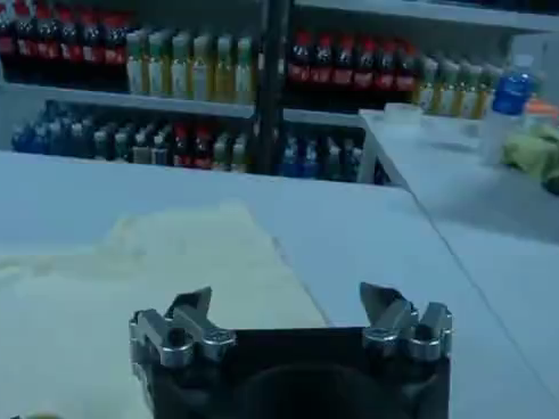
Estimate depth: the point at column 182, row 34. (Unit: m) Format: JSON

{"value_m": 1.271}

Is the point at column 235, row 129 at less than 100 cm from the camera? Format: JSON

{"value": false}

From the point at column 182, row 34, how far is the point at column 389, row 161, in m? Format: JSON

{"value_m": 0.897}

